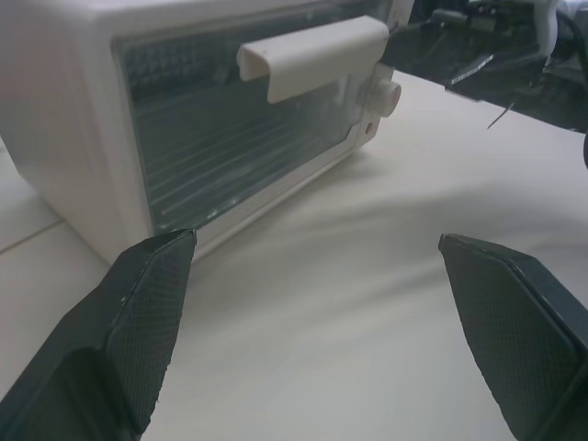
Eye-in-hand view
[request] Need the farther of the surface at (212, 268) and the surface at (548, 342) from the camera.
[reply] The surface at (212, 268)
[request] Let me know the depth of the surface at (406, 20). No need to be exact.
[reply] 11 inches
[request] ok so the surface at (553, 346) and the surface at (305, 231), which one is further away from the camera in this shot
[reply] The surface at (305, 231)
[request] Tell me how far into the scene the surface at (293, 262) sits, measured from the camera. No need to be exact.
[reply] 11 inches
